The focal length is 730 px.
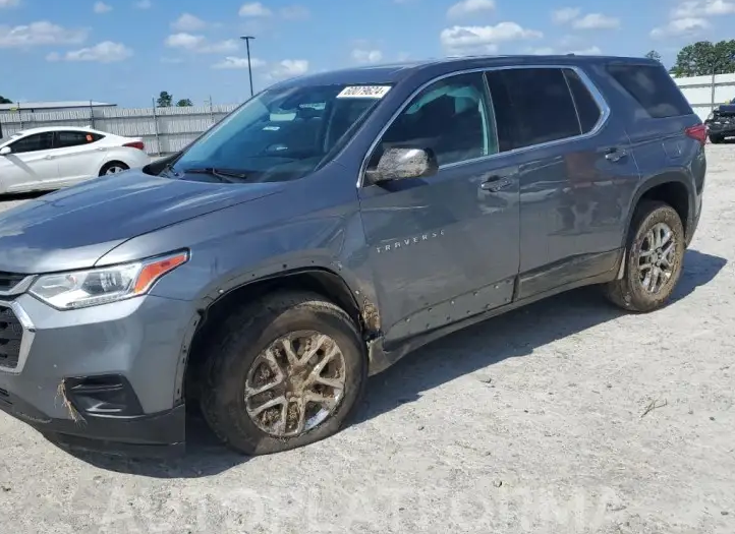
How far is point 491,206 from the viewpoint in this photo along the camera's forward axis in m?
4.14

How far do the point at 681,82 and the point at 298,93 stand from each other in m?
36.7

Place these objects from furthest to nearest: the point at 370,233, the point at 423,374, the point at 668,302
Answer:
the point at 668,302 > the point at 423,374 > the point at 370,233

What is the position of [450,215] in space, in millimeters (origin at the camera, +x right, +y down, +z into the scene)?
(449, -282, 3944)

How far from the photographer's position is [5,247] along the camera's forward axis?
10.7 feet

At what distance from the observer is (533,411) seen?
3942 millimetres

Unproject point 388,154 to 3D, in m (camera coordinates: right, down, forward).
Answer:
(0.10, -0.56, 3.63)

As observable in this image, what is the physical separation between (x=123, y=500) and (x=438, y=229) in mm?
2021

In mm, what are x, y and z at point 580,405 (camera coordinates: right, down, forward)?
(1164, 755, 4000)

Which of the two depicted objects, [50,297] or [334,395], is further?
[334,395]

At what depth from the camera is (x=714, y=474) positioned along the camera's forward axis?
128 inches

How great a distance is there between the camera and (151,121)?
93.1ft

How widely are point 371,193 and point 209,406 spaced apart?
1286 mm

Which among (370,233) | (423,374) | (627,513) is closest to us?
(627,513)

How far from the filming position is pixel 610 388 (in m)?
4.20

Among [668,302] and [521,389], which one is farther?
[668,302]

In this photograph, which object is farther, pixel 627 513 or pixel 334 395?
pixel 334 395

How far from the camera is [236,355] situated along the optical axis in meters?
3.26

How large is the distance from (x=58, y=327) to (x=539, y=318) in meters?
3.56

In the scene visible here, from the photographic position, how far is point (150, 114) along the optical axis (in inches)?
1114

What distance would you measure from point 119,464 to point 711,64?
78.6 m

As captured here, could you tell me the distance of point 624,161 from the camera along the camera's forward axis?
4.95 m

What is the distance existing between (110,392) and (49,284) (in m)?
0.52
